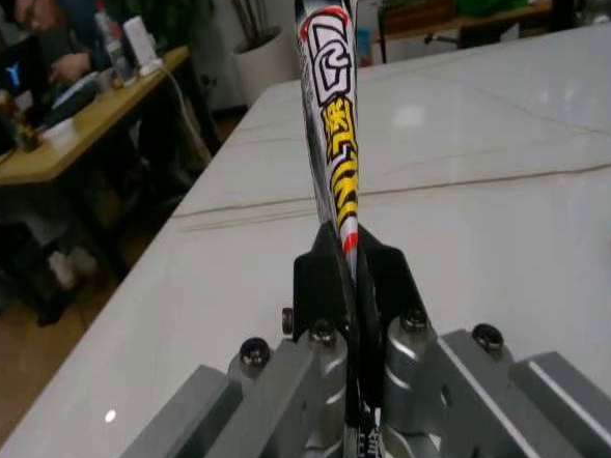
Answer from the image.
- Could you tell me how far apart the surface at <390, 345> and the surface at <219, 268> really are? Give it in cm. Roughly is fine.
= 38
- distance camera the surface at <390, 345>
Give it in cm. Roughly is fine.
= 9
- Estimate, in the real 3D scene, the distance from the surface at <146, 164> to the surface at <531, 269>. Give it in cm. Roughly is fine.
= 216
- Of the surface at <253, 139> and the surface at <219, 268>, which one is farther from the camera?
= surface at <253, 139>
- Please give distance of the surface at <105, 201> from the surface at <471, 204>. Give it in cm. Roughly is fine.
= 221
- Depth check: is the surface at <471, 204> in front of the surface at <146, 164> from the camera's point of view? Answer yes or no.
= Yes
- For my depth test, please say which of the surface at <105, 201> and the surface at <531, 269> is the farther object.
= surface at <105, 201>
